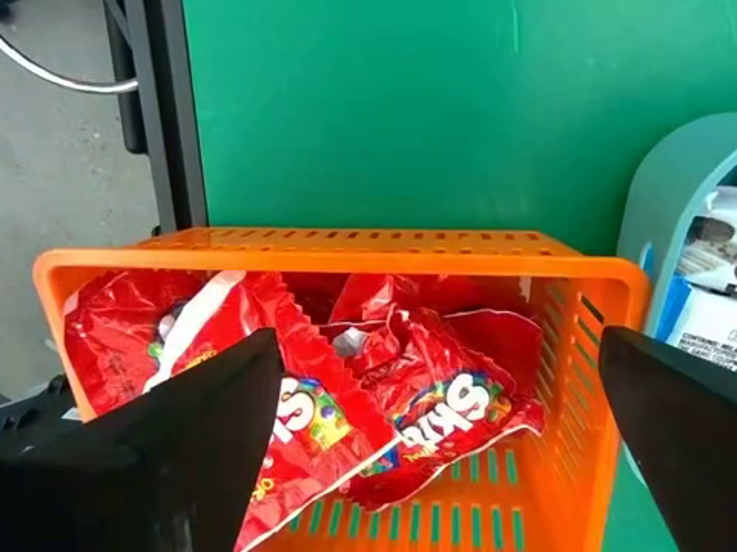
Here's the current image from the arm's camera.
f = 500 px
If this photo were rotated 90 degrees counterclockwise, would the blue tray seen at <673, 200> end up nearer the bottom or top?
top

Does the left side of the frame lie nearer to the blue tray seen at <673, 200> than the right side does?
no

